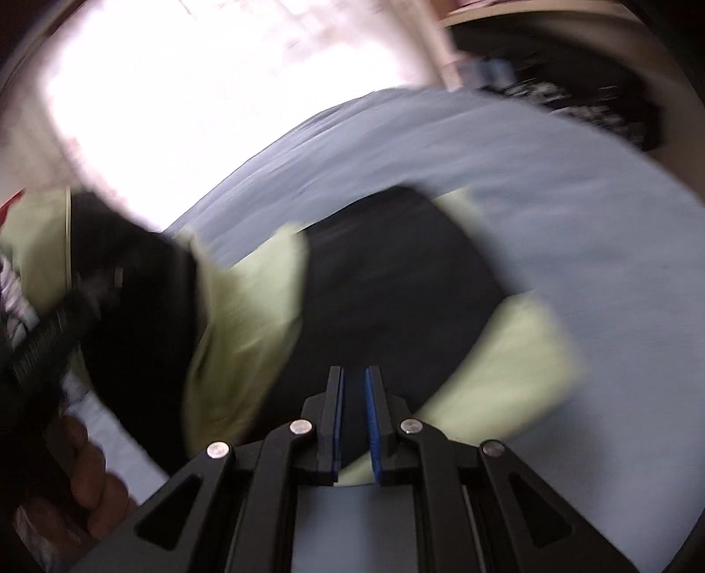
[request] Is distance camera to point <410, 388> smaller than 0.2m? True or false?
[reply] True.
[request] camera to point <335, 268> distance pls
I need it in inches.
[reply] Depth: 10.2in.
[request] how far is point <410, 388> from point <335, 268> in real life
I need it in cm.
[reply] My estimate is 14.4cm.
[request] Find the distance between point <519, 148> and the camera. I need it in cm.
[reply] About 26.3cm from the camera.
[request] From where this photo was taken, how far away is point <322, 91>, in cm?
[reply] It's roughly 91.7cm from the lens.
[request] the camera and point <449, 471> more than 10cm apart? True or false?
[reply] False.
